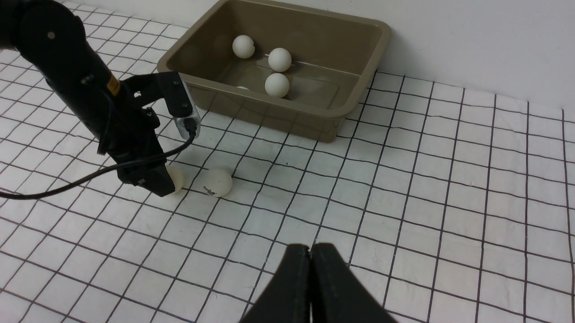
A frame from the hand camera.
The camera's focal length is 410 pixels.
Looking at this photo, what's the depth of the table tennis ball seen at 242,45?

approx. 28.3 in

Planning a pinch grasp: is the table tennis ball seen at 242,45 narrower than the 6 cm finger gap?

yes

